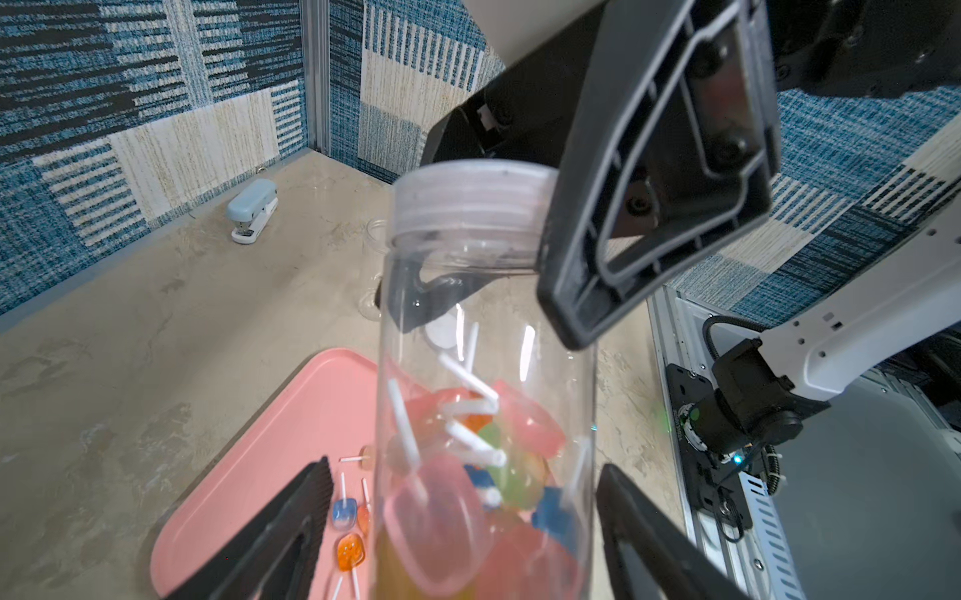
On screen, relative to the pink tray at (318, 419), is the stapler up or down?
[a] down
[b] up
[b]
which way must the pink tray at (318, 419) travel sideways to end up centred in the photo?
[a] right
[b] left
[a]
